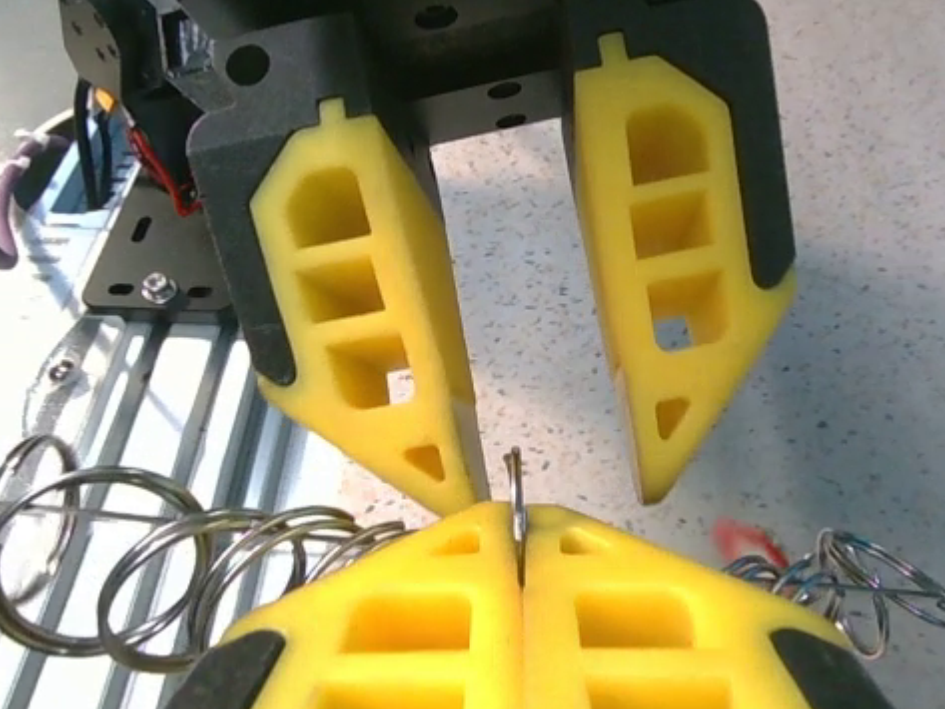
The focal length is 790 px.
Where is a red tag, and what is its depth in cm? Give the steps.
Location: (740, 540)
Edges: (711, 540), (775, 543)
Size in the image = sqrt((775 - 711)^2 + (543 - 540)^2) = 64 px
Physical size ≈ 2.3 cm
Depth = focal length * physical size / size in the image = 790 * 2.3 / 64 = 28.4 cm
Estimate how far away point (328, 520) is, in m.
0.280
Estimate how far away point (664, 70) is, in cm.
10.5
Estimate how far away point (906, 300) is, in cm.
35.8
